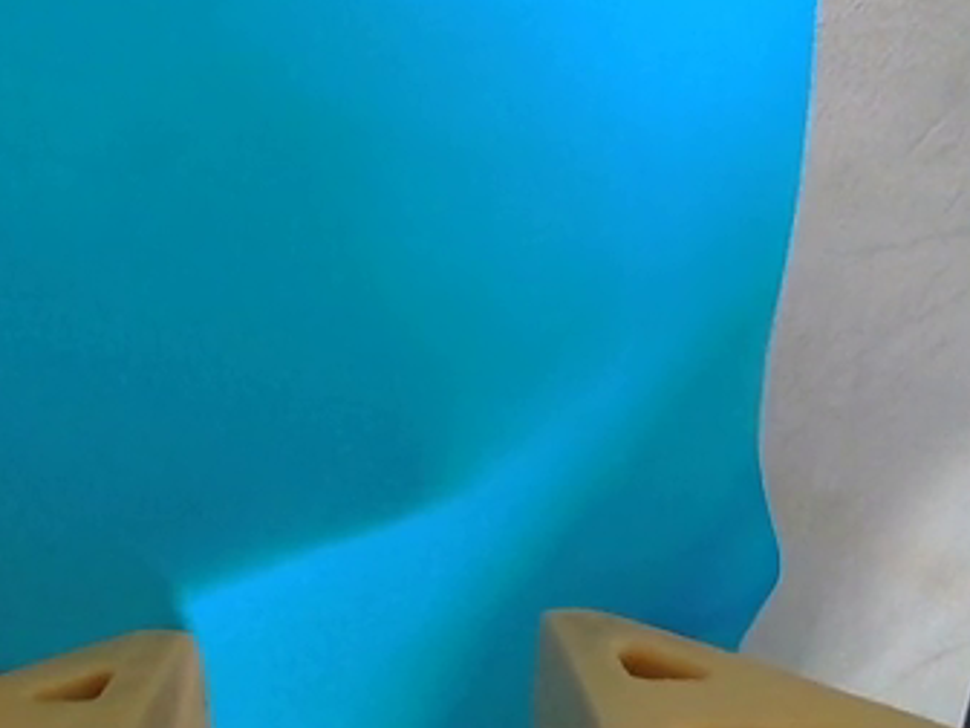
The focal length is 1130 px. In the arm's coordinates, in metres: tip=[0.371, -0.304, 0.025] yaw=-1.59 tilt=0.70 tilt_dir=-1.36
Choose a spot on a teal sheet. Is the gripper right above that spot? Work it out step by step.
Teal sheet: at (327, 174)
Spot straight below the gripper: (296, 618)
Gap right in the picture ≈ 0.001 m
Gap up in the picture ≈ 0.041 m
Picture right, in the arm's axes = (cos(yaw), sin(yaw)) = (cos(-1.59), sin(-1.59)) = (-0.019, -1.000)
Picture up, in the arm's axes = (-sin(yaw), cos(yaw)) = (1.000, -0.019)
Move = gap right × picture right + gap up × picture up = 0.001 × (-0.019, -1.000) + 0.041 × (1.000, -0.019) = (0.041, -0.002) m
Target = tip + move = (0.371, -0.304) + (0.041, -0.002) = (0.412, -0.306) m
Distance to move = √(0.041² + (-0.002)²) = 0.041 m
Lined up (within 0.02 m)? 0.041 ≥ 0.02, so no
